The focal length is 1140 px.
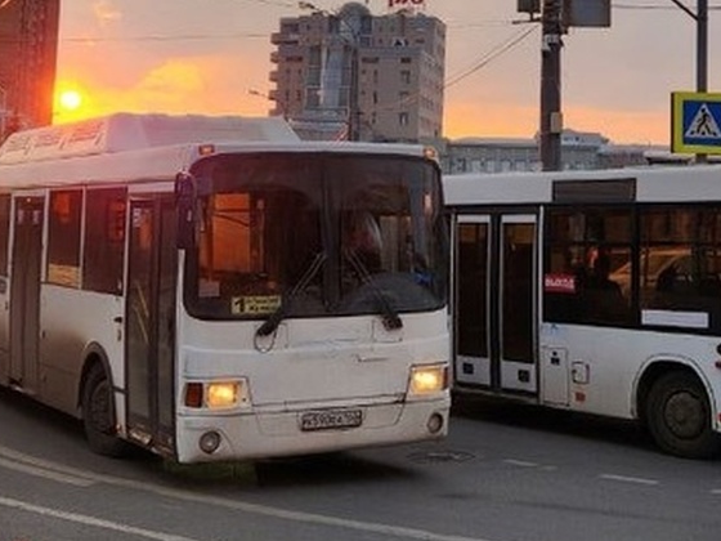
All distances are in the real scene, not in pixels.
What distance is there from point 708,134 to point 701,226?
9052 mm

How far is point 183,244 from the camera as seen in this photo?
9.38 meters

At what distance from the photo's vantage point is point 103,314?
35.4ft

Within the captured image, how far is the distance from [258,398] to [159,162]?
2.32 m

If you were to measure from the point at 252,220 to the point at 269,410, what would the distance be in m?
1.58

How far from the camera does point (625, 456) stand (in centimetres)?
1180

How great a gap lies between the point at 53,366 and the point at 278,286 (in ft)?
12.5

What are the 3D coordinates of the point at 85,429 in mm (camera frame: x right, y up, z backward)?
(-2942, -1697, -12181)

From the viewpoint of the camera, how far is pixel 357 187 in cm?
980

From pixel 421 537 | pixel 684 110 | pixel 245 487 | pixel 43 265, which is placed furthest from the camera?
pixel 684 110

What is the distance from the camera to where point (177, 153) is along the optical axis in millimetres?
9751

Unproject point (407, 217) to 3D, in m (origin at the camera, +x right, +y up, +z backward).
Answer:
(0.41, 0.48, -10.06)

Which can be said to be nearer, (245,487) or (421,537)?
(421,537)

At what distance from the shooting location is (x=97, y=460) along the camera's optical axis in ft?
36.0

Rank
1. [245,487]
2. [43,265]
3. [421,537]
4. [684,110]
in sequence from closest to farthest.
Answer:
[421,537] < [245,487] < [43,265] < [684,110]

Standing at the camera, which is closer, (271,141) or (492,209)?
(271,141)

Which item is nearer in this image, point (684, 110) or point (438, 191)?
point (438, 191)

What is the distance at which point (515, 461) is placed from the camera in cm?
1141

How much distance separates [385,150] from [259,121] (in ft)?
5.67

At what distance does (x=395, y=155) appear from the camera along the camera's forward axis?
33.1 feet

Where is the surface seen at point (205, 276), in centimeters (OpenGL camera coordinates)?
(-128, -5, -936)

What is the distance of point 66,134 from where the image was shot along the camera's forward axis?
43.5ft

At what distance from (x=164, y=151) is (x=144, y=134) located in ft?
6.49
